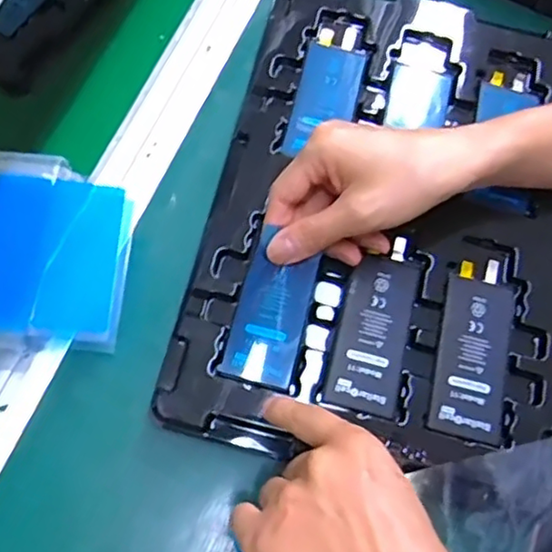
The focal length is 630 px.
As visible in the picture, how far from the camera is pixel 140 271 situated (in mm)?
407

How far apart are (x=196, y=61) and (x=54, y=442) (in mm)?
285

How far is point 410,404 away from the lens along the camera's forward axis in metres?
0.369

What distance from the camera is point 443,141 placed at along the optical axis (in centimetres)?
33.7

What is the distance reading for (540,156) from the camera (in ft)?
1.168

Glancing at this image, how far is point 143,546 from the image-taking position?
0.372 metres

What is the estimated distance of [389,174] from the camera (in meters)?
0.334

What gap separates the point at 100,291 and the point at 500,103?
0.987 feet

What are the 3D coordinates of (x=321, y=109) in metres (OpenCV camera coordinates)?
(0.032, -0.115, 0.426)

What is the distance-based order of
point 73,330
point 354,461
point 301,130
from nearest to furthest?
point 354,461 → point 73,330 → point 301,130

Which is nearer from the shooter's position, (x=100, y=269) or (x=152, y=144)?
(x=100, y=269)

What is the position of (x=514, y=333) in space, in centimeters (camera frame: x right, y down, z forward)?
(14.7, 3.5, 39.0)

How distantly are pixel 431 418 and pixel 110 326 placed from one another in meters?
0.193

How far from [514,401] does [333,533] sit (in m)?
0.167

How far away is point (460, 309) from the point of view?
389 millimetres

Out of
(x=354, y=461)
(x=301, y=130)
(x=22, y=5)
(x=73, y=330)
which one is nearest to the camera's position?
(x=354, y=461)

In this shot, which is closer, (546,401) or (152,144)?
(546,401)

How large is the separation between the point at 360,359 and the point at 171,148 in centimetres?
19.3

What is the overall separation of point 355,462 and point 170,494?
14.9cm

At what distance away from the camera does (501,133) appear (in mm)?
342

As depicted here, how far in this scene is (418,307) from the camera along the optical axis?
389 millimetres

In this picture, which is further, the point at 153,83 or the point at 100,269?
the point at 153,83

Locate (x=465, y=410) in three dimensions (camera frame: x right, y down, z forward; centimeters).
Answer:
(11.0, 7.8, 37.0)
